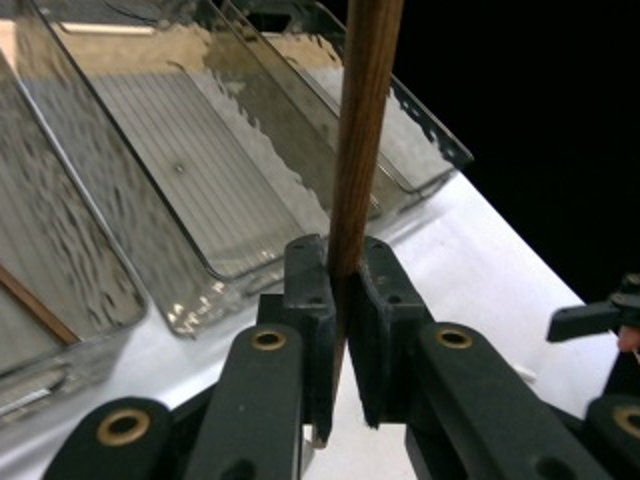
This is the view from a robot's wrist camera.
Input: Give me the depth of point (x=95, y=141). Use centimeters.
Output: Around 26.2 cm.
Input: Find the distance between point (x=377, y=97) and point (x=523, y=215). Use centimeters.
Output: Around 117.3 cm.
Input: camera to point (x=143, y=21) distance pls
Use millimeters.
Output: Around 365 mm.
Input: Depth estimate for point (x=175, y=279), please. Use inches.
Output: It's roughly 9.5 in from the lens.
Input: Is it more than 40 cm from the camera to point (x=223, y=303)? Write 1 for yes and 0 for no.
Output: 0
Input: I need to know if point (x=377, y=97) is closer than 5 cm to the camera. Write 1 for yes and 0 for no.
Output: 0
